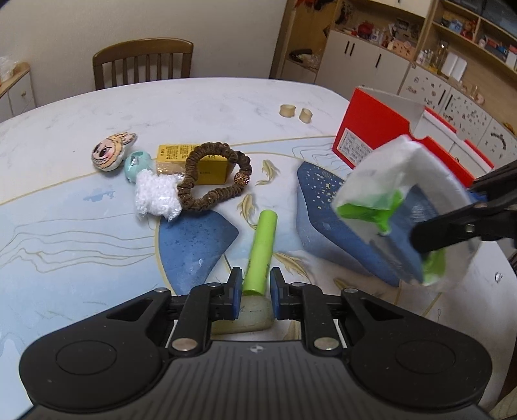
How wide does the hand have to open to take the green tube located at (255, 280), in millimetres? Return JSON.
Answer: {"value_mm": 17}
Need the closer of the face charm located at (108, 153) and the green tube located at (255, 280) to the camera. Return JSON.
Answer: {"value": "green tube"}
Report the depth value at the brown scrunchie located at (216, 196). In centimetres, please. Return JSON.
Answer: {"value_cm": 22.3}
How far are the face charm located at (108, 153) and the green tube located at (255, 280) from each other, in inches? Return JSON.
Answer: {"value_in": 7.8}
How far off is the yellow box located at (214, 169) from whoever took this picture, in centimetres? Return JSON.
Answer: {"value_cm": 23.5}
